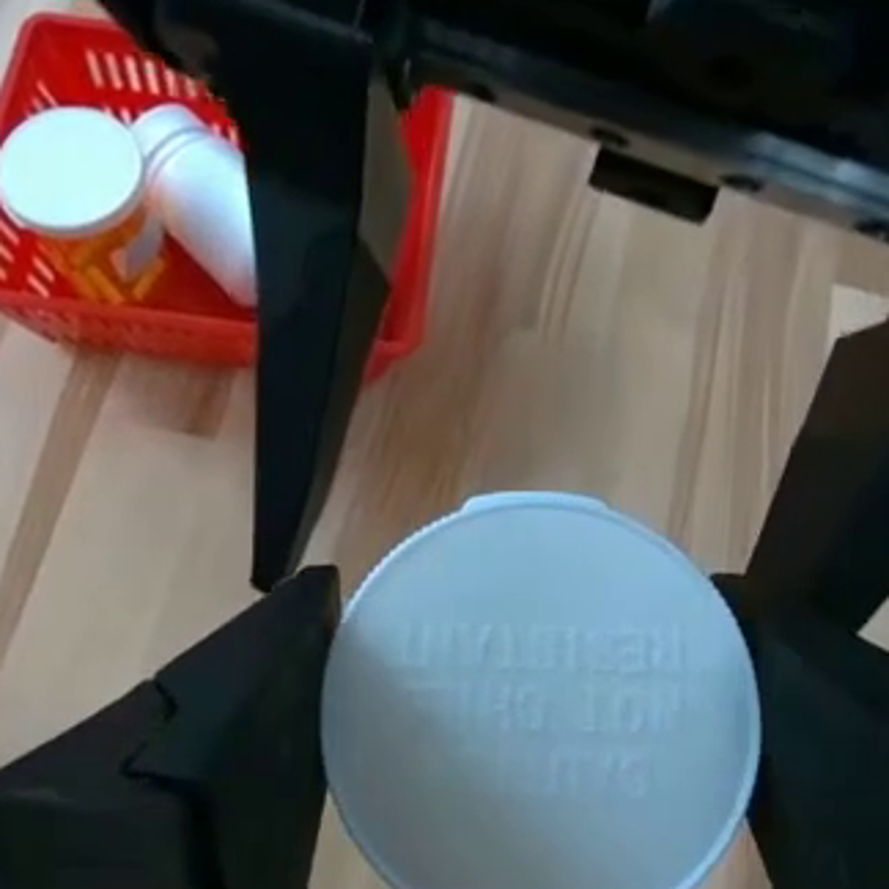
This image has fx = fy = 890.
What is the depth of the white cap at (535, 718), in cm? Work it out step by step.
Physical size ≈ 4.4 cm
Endpoints: (322, 718), (758, 718)
Size in the image = 758 - 322 = 436 px
Depth = focal length · physical size / size in the image = 890 · 4.4 / 436 = 9.0 cm
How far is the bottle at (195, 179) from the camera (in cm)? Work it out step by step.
Physical size ≈ 7.1 cm
Endpoints: (178, 104), (220, 286)
Size in the image = √((220 - 178)² + (286 - 104)²) = 187 px
Depth = focal length · physical size / size in the image = 890 · 7.1 / 187 = 33.8 cm
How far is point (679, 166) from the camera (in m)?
0.127
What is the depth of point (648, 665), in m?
0.090
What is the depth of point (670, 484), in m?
0.335
